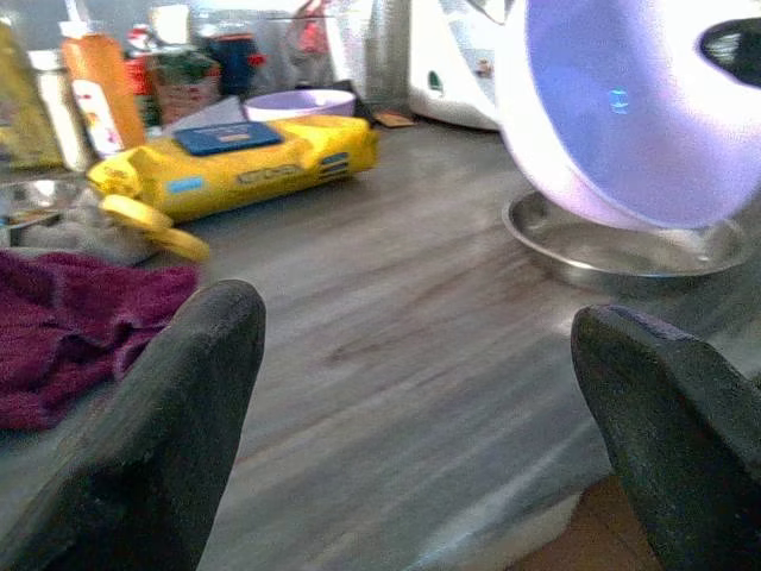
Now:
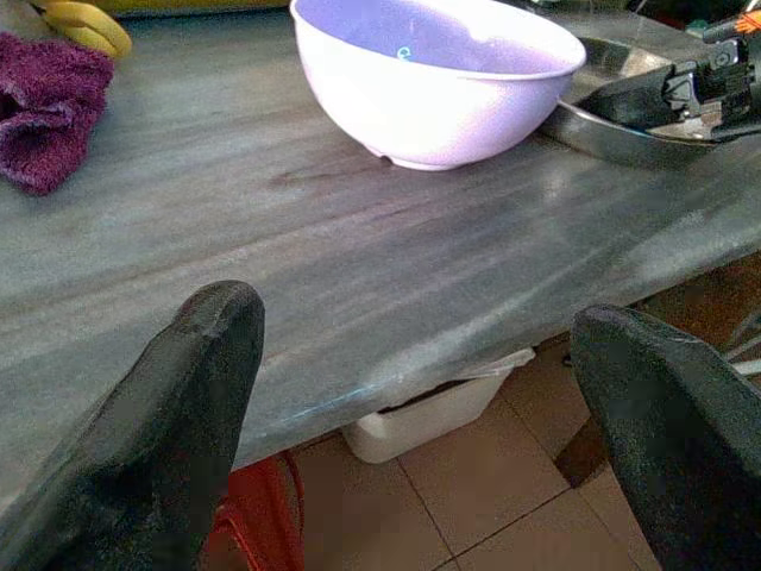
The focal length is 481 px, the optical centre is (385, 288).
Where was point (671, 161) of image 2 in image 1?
[687, 286]
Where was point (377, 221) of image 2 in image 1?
[421, 388]
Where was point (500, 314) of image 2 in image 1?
[537, 471]
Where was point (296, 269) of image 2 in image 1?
[356, 445]
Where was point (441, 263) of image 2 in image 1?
[480, 423]
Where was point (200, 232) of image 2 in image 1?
[274, 417]
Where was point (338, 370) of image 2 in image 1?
[398, 543]
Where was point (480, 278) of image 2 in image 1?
[517, 435]
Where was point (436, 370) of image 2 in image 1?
[486, 534]
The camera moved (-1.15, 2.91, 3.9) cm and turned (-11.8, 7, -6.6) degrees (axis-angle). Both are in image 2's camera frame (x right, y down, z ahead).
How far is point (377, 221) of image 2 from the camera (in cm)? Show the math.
Match in image 1: (421, 388)
Lens distortion: small
With the camera's turn undone = (421, 388) rotated by (11.8, -7, 6.6) degrees = (356, 288)
Shift in y = 288 − 221 = 67 px
Pixels from centre = 288 − 288 = 0 px
Depth = (focal length × move down − pixels from centre × move ahead) ÷ shift = (481 × 2.91 − 0 × 3.9) ÷ 67 = (1399.71 − 0) ÷ 67 = 1399.71 ÷ 67 = 20.9 cm
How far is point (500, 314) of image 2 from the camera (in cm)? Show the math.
Match in image 1: (537, 471)
Lens distortion: small
With the camera's turn undone = (537, 471) rotated by (11.8, -7, 6.6) degrees = (453, 373)
Shift in y = 373 − 314 = 59 px
Pixels from centre = 373 − 288 = 85 px
Depth = (focal length × move down − pixels from centre × move ahead) ÷ shift = (481 × 2.91 − 85 × 3.9) ÷ 59 = (1399.71 − 331.5) ÷ 59 = 1068.21 ÷ 59 = 18.1 cm
